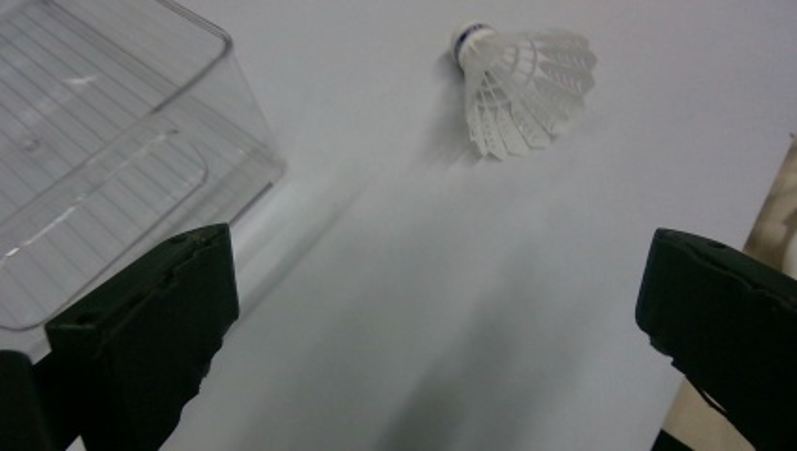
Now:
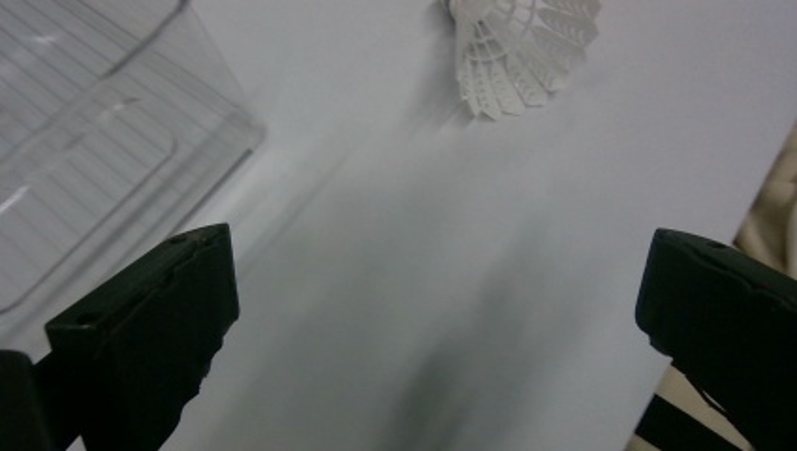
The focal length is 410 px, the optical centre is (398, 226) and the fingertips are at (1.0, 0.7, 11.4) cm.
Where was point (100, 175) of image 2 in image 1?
[129, 206]
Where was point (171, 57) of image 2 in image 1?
[205, 99]
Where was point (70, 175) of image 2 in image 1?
[103, 206]
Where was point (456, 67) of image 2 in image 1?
[466, 111]
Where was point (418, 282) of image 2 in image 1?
[424, 309]
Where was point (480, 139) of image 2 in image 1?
[487, 177]
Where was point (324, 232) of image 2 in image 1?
[338, 260]
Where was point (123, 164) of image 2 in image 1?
[152, 196]
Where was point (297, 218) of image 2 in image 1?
[313, 248]
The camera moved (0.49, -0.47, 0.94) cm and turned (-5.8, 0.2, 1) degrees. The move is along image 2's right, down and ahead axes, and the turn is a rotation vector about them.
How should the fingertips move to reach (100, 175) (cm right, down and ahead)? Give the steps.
Match in image 1: (129, 206)
Lens distortion: small
Without the rotation = (129, 206) rotated by (5.8, -0.2, -1) degrees = (124, 169)
Disparity in x = 124 - 100 = 24 px
Pixels from centre = 124 - 398 = -274 px
Depth = (focal length * move right - pixels from centre * move ahead) / disparity = (410 * 0.49 - (-274) * 0.94) / 24 = (200.9 - (-257.56)) / 24 = 458.46 / 24 = 19.1 cm
Right of the camera: about -14.1 cm
Down from the camera: about -2.4 cm
From the fingertips = (right, down, depth) - fingertips = (-14.1, -2.4, 19.1) - (1.0, 0.7, 11.4) = (-15.1, -3.1, 7.7) cm
Would the fingertips close on that exact spot? no
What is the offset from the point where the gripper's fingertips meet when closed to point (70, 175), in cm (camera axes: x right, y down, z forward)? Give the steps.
Match in image 1: (103, 206)
Lens distortion: small
Without the rotation = (103, 206) rotated by (5.8, -0.2, -1) degrees = (97, 169)
Disparity in x = 97 - 70 = 27 px
Pixels from centre = 97 - 398 = -301 px
Depth = (focal length * move right - pixels from centre * move ahead) / disparity = (410 * 0.49 - (-301) * 0.94) / 27 = (200.9 - (-282.94)) / 27 = 483.84 / 27 = 17.9 cm
Right of the camera: about -14.5 cm
Down from the camera: about -2.2 cm
From the fingertips = (right, down, depth) - fingertips = (-14.5, -2.2, 17.9) - (1.0, 0.7, 11.4) = (-15.5, -2.9, 6.5) cm
Would the fingertips close on that exact spot? no
